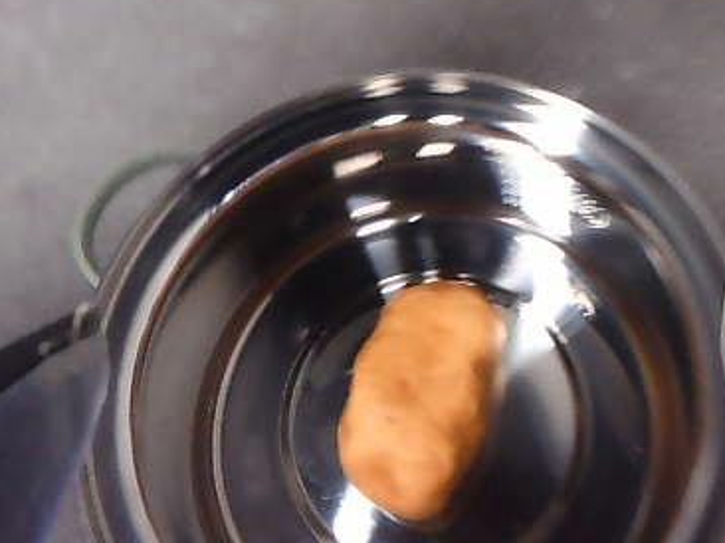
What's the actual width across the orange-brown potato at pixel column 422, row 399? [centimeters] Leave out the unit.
5.6
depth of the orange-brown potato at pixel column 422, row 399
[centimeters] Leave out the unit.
33.3
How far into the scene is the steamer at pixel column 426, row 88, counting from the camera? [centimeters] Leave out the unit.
35.5
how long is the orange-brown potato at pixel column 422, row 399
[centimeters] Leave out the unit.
9.3
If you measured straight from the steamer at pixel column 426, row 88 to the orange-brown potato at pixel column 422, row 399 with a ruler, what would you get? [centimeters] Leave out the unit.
12.0
